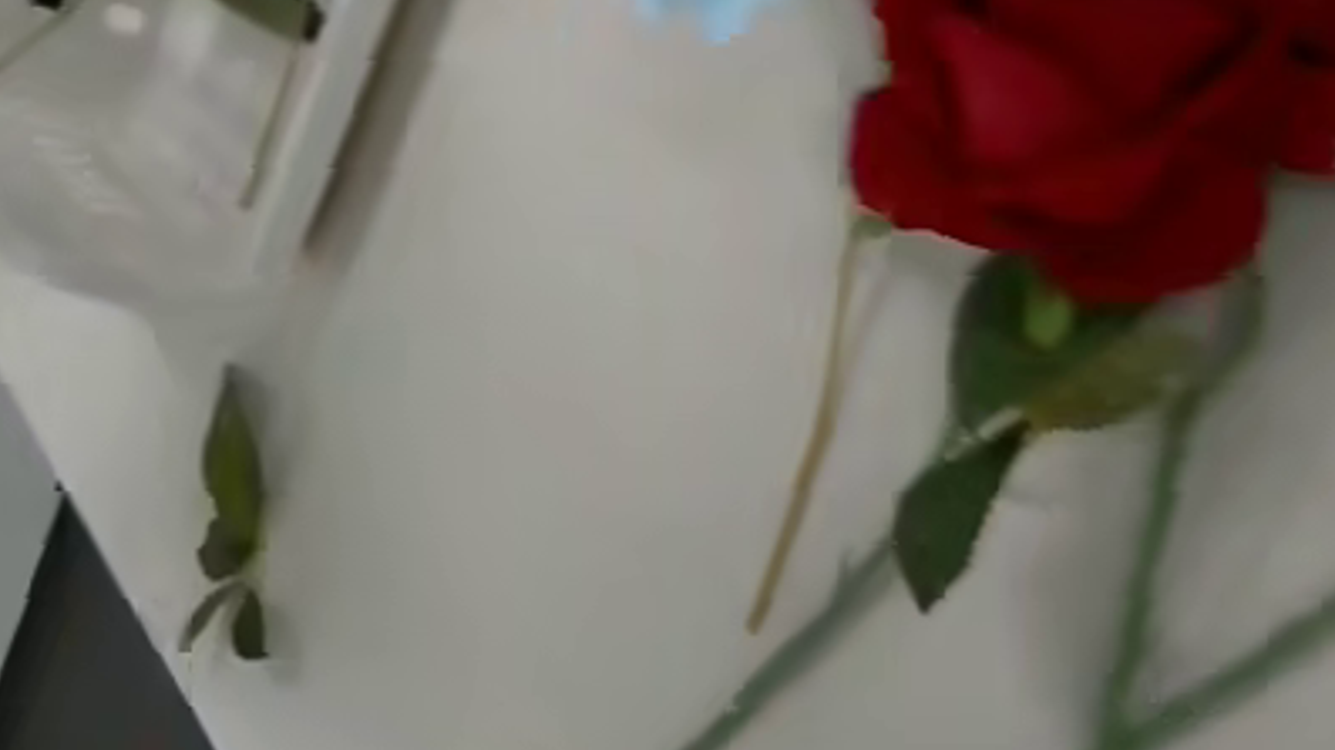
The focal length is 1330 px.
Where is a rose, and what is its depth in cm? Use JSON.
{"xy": [1121, 85], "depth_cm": 24.3}
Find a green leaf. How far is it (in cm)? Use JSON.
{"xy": [936, 526], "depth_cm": 29.3}
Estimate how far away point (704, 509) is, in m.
0.42
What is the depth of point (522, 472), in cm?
48.7
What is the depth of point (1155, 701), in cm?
31.4
